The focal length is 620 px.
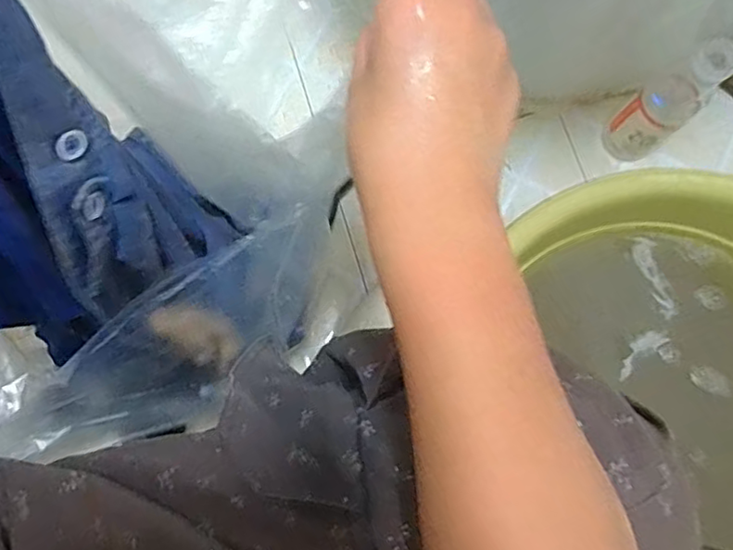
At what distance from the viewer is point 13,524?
303 mm

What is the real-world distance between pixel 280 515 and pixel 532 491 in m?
0.127

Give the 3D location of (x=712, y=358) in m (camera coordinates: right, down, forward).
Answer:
(0.366, 0.089, 0.692)

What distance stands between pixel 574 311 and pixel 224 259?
0.470 m

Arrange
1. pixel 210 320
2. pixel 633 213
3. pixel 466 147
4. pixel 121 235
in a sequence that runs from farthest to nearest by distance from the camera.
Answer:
pixel 633 213 > pixel 210 320 > pixel 121 235 > pixel 466 147

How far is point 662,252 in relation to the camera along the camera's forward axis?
0.701 meters

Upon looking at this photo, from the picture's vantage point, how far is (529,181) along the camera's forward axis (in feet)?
2.560

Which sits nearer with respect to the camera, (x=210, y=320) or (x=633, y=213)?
(x=210, y=320)

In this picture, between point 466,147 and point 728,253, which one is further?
point 728,253

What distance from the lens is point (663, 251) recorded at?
701mm

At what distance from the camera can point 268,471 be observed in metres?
0.271

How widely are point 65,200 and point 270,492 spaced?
0.609ft

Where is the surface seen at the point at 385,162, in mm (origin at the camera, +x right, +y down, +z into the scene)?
(7, -44, 245)

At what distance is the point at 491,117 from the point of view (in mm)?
256

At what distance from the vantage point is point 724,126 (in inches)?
32.37

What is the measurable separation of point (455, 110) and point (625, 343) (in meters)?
0.552

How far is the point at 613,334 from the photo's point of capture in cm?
71.8

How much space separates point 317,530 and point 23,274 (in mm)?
227

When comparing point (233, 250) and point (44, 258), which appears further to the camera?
point (233, 250)

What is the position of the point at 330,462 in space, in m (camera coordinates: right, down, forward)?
(-0.017, 0.086, 0.283)

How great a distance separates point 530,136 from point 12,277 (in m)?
0.633

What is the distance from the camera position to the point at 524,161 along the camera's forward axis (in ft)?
2.586

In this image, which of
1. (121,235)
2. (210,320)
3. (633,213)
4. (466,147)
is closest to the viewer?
(466,147)
